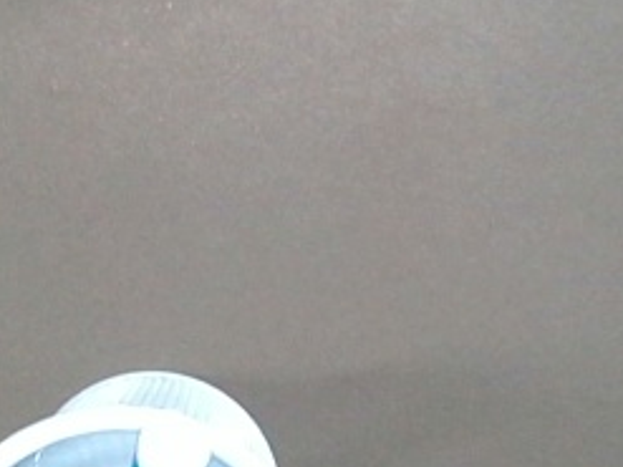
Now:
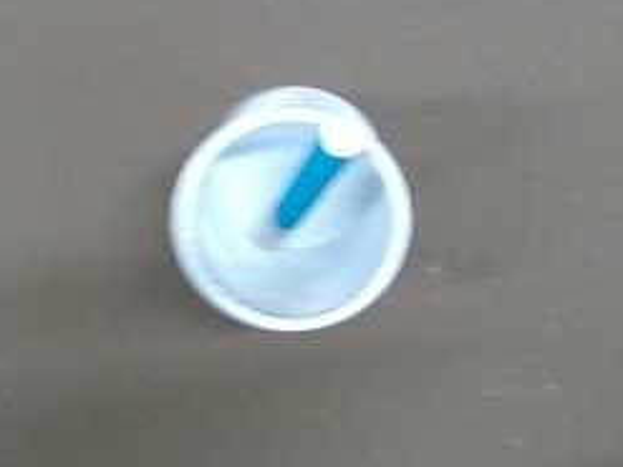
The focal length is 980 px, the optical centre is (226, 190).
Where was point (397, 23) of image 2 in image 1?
[280, 266]
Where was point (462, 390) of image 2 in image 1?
out of view
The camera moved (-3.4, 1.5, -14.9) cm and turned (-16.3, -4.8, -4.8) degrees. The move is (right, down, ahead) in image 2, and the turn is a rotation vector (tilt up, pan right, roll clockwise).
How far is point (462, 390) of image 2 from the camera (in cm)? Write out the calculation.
Match in image 1: out of view, so can't triangulate
Estimated depth ≈ 49.5 cm
